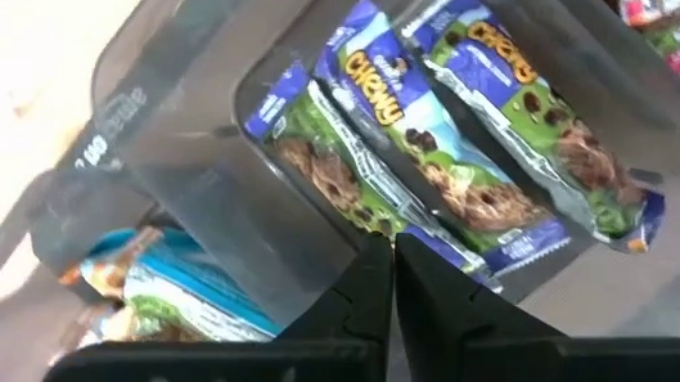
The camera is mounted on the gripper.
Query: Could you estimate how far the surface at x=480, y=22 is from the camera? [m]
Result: Roughly 0.169 metres
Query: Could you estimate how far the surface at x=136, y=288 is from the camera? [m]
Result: Roughly 0.187 metres
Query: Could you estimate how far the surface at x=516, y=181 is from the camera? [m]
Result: Roughly 0.179 metres
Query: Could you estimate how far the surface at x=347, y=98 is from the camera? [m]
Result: Roughly 0.177 metres
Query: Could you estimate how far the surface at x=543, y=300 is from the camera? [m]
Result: Roughly 0.201 metres
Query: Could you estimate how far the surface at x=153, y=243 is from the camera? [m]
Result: Roughly 0.194 metres
